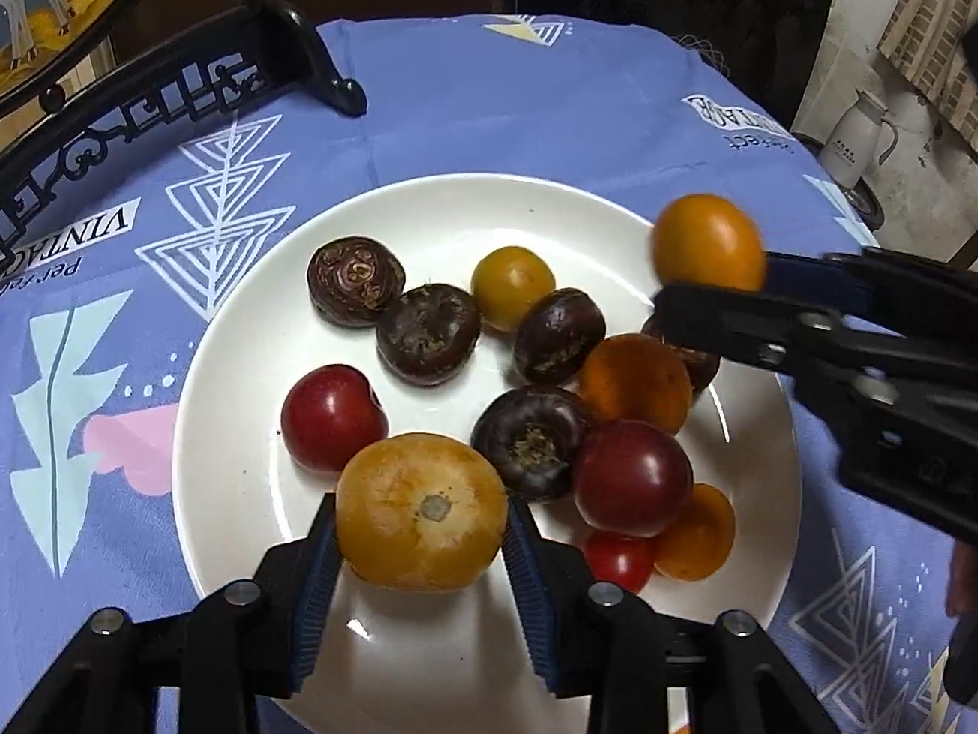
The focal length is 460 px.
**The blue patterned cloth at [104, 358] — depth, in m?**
From where the picture was taken, the blue patterned cloth at [104, 358] is about 0.209 m away.

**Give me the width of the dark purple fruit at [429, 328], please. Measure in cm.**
Measured across, the dark purple fruit at [429, 328] comes to 4.2 cm.

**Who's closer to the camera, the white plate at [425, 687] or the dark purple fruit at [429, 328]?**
In this photo, of the white plate at [425, 687] and the dark purple fruit at [429, 328], the one closer to the camera is the white plate.

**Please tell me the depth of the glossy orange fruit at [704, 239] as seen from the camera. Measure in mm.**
The glossy orange fruit at [704, 239] appears at a camera distance of 100 mm.

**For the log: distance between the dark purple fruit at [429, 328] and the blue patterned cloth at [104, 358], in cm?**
Straight-line distance, the dark purple fruit at [429, 328] to the blue patterned cloth at [104, 358]: 17.9 cm.

